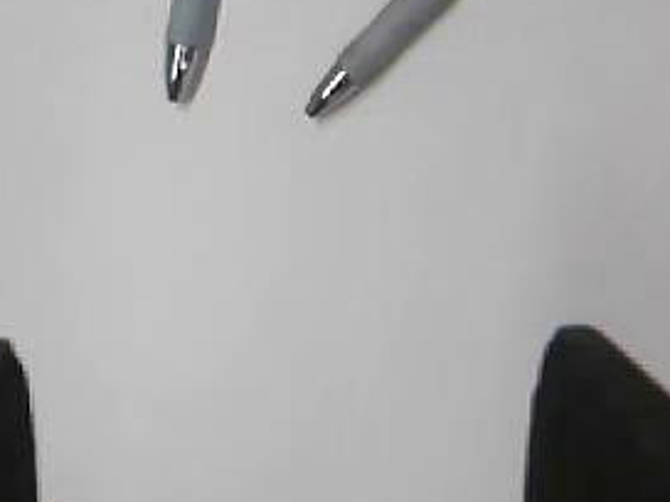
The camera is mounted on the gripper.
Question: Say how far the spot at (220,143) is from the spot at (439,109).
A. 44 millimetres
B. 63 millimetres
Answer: B

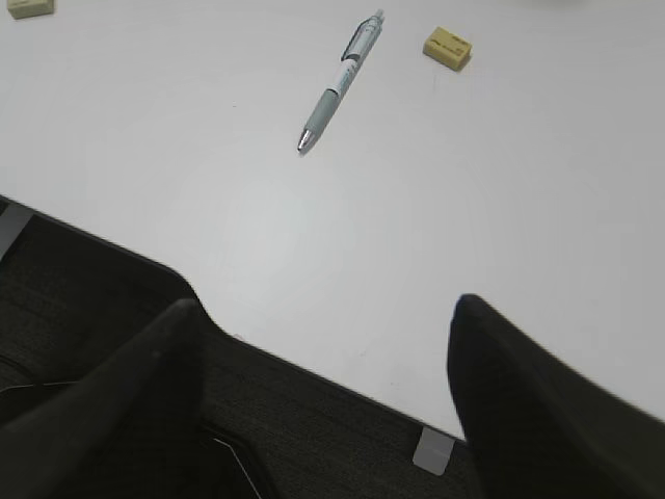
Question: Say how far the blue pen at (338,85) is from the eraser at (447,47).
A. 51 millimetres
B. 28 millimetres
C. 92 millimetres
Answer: C

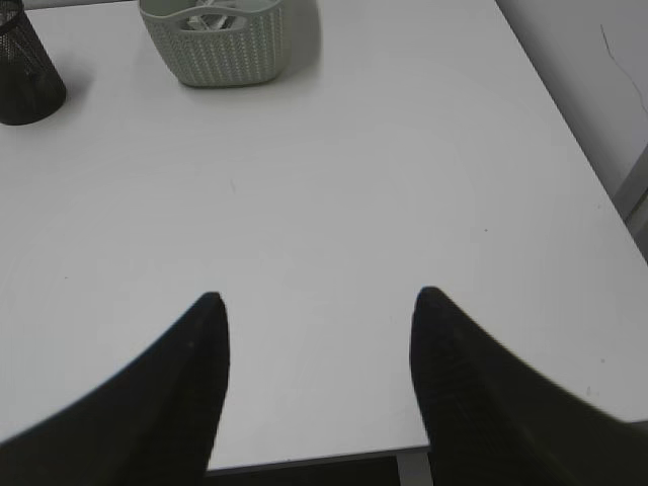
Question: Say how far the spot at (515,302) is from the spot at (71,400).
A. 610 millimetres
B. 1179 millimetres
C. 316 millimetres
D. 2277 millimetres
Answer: C

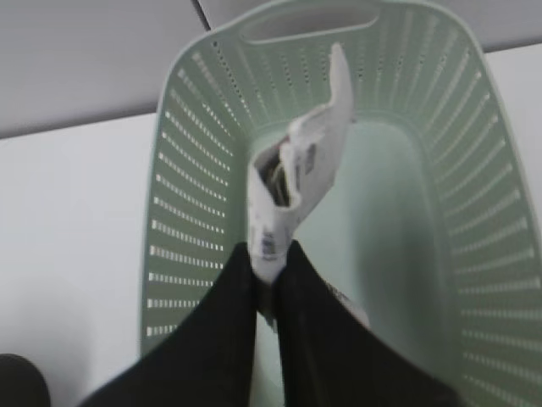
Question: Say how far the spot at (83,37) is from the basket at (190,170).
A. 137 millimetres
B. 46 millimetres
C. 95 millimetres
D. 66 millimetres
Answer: C

